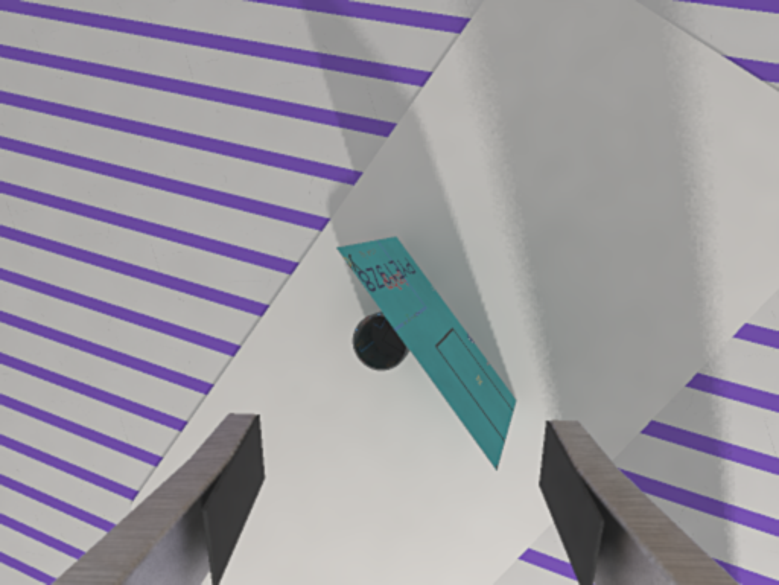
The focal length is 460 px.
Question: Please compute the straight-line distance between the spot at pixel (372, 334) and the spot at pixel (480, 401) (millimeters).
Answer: 104

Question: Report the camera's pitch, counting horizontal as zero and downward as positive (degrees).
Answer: 76

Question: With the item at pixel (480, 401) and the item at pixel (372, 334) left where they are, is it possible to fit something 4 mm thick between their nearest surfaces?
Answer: Yep.

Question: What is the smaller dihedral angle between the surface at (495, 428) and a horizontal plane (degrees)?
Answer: 79

